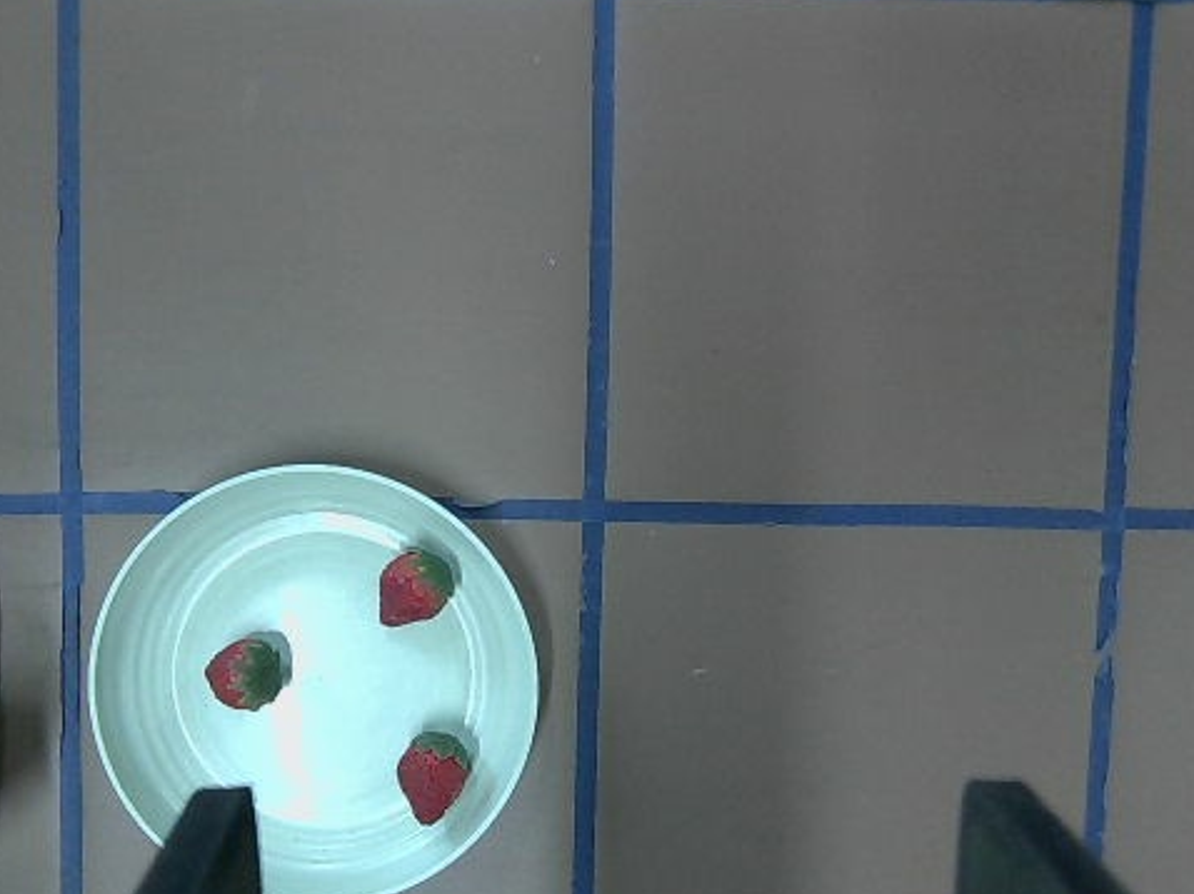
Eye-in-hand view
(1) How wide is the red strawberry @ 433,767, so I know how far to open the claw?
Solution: 3.0 cm.
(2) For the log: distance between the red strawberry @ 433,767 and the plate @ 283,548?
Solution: 11.9 cm.
